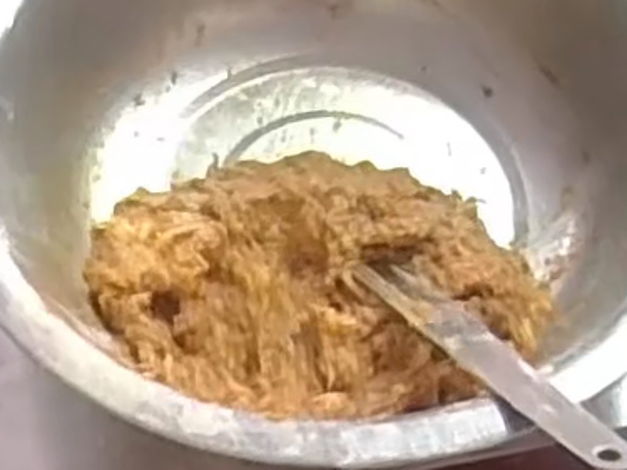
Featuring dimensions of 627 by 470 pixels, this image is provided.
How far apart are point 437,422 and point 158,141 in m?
0.207

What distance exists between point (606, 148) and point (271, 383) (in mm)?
167

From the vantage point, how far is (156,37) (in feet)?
1.504

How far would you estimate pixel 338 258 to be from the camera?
15.39 inches

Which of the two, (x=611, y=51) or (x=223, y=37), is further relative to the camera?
(x=223, y=37)

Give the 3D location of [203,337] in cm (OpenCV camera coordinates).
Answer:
(-4.0, 3.6, 37.2)

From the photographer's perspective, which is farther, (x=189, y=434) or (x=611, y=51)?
(x=611, y=51)

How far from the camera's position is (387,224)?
1.285 feet

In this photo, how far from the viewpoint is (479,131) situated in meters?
0.462

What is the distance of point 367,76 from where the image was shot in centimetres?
48.0

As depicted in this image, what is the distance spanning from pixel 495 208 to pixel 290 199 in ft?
0.312

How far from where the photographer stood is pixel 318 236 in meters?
0.390

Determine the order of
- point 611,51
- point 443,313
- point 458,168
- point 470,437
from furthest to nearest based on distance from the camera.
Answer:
point 458,168 > point 611,51 > point 443,313 > point 470,437

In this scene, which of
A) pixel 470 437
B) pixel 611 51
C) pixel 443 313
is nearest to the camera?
pixel 470 437

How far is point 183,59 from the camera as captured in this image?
46.7 centimetres

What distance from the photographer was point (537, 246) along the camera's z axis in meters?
0.421

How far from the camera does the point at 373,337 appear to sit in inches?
14.36

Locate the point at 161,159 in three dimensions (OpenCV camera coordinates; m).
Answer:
(-0.067, -0.034, 0.446)

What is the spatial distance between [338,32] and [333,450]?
24.3 cm

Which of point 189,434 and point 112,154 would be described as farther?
point 112,154

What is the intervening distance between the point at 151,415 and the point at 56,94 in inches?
6.69

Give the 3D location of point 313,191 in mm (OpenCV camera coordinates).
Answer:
(0, -18, 400)

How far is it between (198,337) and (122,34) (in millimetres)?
151
